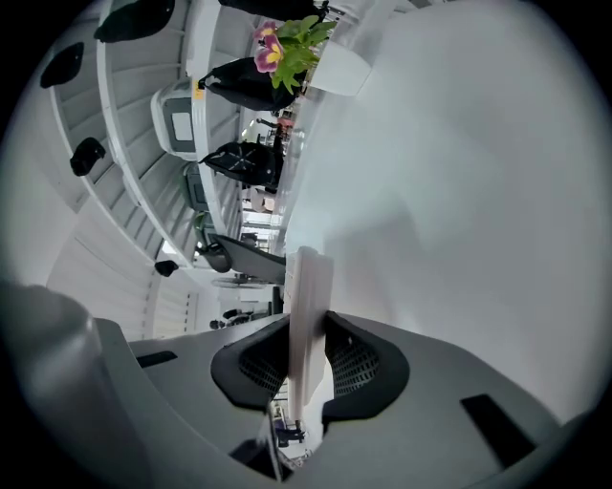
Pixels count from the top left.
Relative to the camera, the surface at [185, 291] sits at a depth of 296 cm.
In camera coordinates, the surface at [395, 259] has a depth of 10 cm.
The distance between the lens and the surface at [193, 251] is 113 cm.
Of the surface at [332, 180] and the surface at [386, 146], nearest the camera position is the surface at [386, 146].
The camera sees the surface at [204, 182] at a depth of 48 cm.
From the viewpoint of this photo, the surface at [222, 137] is 55 cm away.
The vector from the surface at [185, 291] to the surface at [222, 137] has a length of 413 cm.
